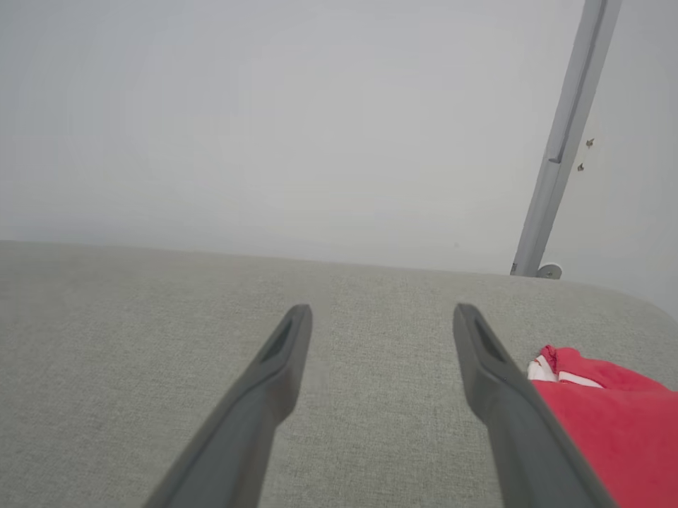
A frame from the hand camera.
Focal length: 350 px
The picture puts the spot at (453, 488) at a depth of 20.8 cm.
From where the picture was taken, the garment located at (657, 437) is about 18.5 cm away.
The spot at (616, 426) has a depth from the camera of 18.8 cm.
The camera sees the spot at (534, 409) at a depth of 6.5 cm.
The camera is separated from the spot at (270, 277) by 41.3 cm.
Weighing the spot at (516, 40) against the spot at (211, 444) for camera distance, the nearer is the spot at (211, 444).
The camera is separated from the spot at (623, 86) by 47.6 cm.
